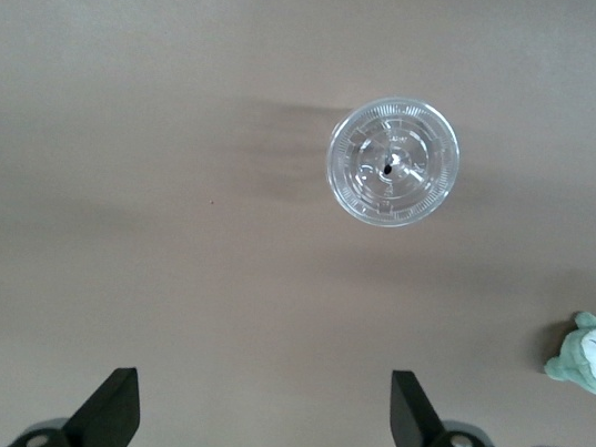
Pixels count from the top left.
3D distance between the surface at (275,251) and the surface at (321,292) (mm) ... 75
the surface at (275,251)/the surface at (278,43) closer to camera ... surface at (278,43)
farther object (the surface at (248,368) | the surface at (107,107)) ... surface at (248,368)
viewer distance to the surface at (321,292) (mm) ... 513
distance camera to the surface at (195,412) (mm) ... 572
